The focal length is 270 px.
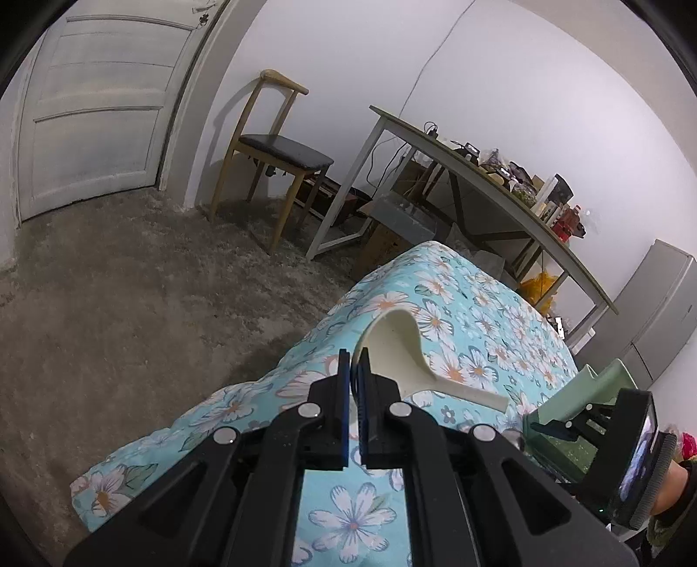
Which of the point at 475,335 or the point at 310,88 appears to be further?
the point at 310,88

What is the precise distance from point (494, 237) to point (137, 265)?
1961 mm

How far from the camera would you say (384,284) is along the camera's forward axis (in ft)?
1.15

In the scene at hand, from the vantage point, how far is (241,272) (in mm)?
950

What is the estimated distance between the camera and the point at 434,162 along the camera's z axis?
1.48 meters

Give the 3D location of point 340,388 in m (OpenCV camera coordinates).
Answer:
(-0.003, 0.034, 0.091)

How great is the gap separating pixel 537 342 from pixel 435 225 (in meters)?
0.86

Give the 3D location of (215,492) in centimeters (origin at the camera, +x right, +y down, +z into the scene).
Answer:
(-3.1, 4.6, 4.4)

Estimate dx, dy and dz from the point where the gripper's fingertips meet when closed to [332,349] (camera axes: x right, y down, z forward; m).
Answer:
(-0.013, 0.011, 0.088)

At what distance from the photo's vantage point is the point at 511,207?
76.6 centimetres

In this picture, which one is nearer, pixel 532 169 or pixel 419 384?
pixel 419 384

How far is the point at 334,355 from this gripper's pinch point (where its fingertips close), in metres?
0.08

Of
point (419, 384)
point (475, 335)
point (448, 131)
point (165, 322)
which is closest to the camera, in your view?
point (419, 384)

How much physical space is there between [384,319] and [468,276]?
0.46m

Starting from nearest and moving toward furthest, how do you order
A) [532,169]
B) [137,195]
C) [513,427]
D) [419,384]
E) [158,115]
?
[419,384] < [513,427] < [158,115] < [137,195] < [532,169]

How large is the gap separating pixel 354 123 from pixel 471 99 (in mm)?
1043

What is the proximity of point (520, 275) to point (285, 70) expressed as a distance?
173.3cm

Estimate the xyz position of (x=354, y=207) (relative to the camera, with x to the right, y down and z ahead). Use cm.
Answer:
(3.6, -57.7, 174.0)

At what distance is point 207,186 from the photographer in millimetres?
1079

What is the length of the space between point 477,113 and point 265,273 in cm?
204.4

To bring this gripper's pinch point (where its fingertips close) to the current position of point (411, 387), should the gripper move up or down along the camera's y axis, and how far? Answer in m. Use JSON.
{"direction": "down", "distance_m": 0.022}

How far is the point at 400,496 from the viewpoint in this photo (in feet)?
0.43

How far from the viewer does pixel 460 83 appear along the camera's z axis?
5.203 feet

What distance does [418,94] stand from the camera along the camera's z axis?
70.50 inches

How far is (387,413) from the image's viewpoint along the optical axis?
0.250 feet

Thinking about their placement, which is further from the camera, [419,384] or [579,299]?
[579,299]

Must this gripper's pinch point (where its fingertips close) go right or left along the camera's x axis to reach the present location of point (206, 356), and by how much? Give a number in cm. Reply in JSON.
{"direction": "left", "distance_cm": 38.8}
